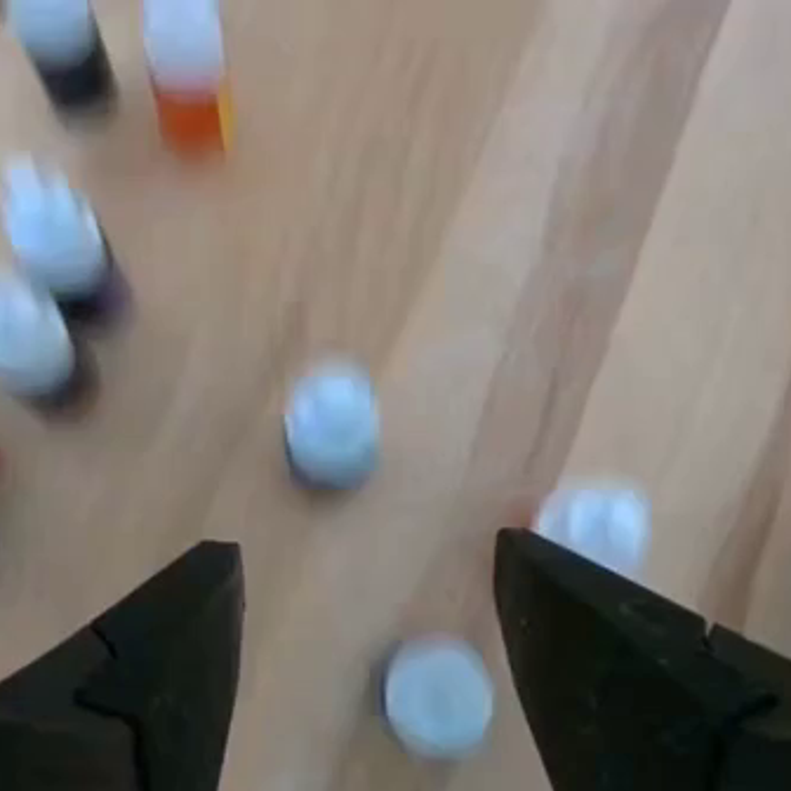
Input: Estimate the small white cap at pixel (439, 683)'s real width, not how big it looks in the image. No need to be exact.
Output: 2 cm
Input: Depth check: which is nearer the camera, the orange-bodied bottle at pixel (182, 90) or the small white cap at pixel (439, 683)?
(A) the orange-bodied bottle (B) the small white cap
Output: B
